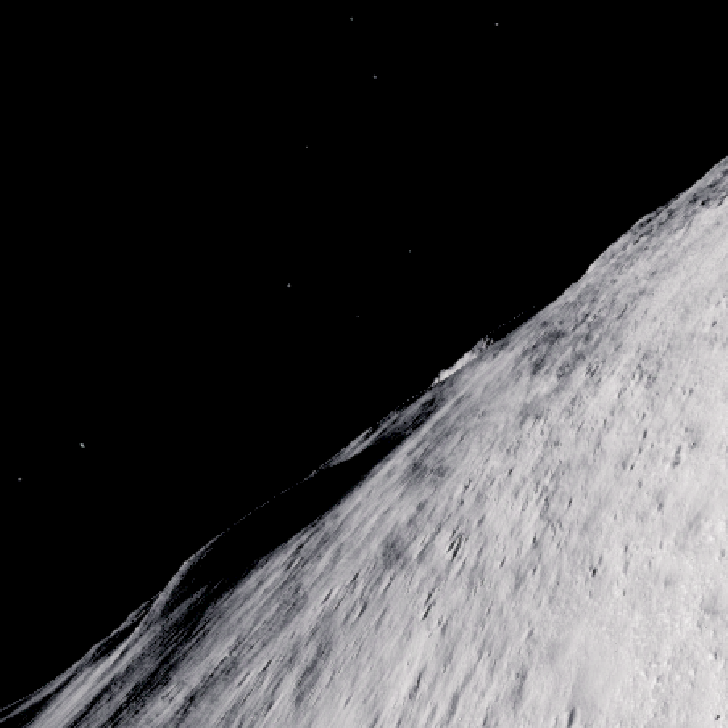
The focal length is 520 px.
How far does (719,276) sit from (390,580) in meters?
20.3

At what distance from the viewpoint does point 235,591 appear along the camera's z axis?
65.4 m

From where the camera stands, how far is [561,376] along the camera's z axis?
3067 centimetres

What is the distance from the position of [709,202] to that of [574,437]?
3927 cm

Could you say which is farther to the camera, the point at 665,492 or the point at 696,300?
the point at 696,300

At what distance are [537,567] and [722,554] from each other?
6747 millimetres

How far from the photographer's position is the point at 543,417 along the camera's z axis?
25945 millimetres

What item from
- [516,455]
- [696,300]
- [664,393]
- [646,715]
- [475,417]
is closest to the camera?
[646,715]

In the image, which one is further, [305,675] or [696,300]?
[305,675]

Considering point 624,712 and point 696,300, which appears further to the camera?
point 696,300

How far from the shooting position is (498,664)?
11.8 m

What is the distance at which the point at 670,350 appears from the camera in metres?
17.7

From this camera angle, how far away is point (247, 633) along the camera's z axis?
42551 mm

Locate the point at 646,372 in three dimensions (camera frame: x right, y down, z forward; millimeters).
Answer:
(10348, 403, 18115)

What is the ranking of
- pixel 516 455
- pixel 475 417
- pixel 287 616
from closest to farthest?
pixel 516 455 < pixel 287 616 < pixel 475 417

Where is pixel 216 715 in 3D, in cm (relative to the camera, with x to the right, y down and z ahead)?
(-934, 2252, 3123)

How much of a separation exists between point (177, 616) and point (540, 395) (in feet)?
228

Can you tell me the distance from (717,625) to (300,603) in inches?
1395

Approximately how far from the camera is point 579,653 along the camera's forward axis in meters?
9.40

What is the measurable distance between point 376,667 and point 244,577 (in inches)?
2283

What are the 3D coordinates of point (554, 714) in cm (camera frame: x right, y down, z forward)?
(358, 659, 872)

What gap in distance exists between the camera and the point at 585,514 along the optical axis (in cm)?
1361

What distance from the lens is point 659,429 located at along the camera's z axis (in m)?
13.6
